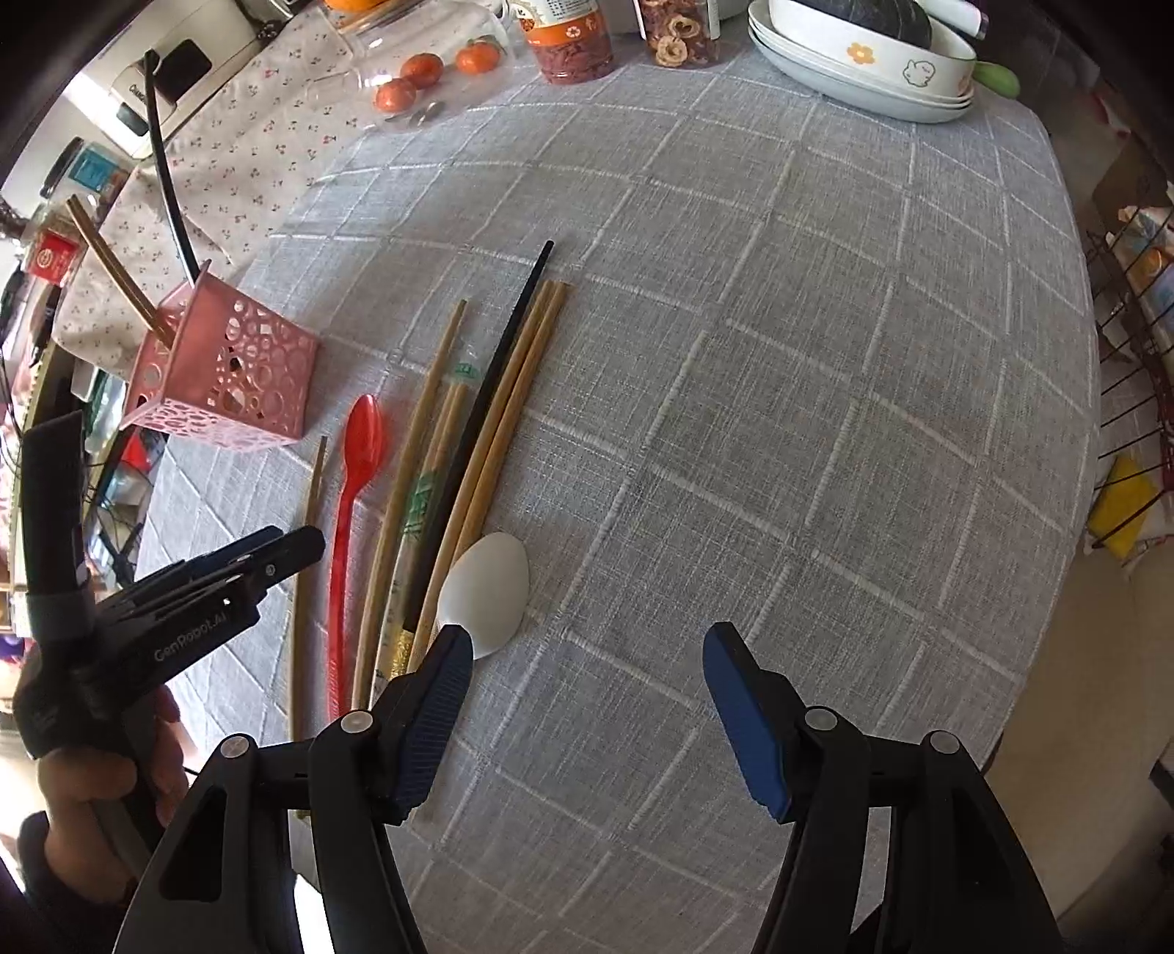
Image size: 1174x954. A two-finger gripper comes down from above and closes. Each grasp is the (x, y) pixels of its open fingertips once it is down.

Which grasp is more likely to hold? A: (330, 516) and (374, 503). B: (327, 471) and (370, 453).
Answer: A

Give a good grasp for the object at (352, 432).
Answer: [[329, 527], [368, 541]]

